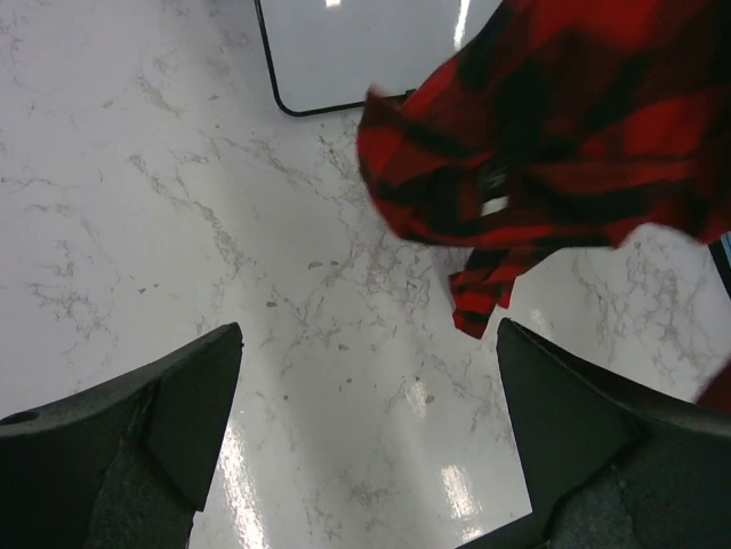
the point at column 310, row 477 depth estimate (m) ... 0.42
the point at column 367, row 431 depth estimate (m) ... 0.44
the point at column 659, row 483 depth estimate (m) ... 0.06
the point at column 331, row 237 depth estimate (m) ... 0.49
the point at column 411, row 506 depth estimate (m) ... 0.43
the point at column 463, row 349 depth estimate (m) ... 0.48
